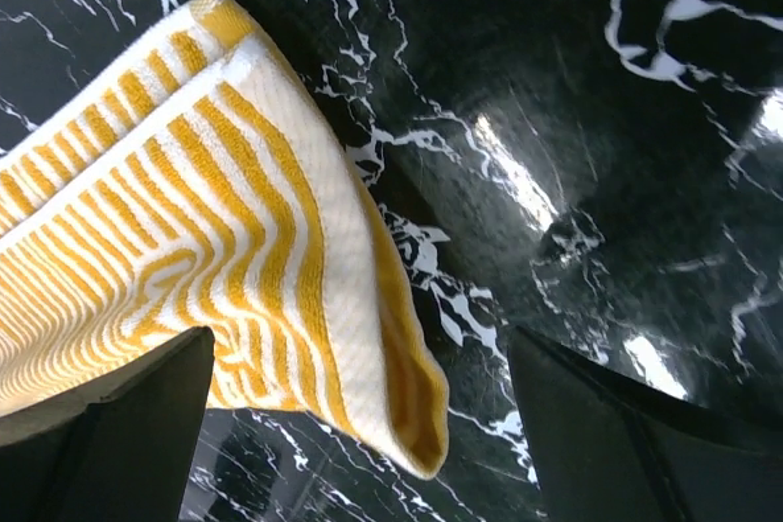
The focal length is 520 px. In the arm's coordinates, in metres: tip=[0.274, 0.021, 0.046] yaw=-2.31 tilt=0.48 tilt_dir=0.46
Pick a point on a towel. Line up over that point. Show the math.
Towel: at (223, 213)
Going straight down, the gripper lands at: (379, 308)
Gap right in the image ~ -0.069 m
Gap up in the image ~ 0.006 m
Image right, in the arm's axes = (cos(yaw), sin(yaw)) = (cos(-2.31), sin(-2.31)) = (-0.674, -0.739)
Image up, in the arm's axes = (-sin(yaw), cos(yaw)) = (0.739, -0.674)
Move = gap right * image right + gap up * image up = -0.069 * (-0.674, -0.739) + 0.006 * (0.739, -0.674) = (0.051, 0.047) m
Goal = tip + move = (0.274, 0.021) + (0.051, 0.047) = (0.325, 0.068) m
Distance to move = sqrt(0.051**2 + 0.047**2) = 0.069 m
Lined up already (within 0.02 m)? 0.069 >= 0.02, so no
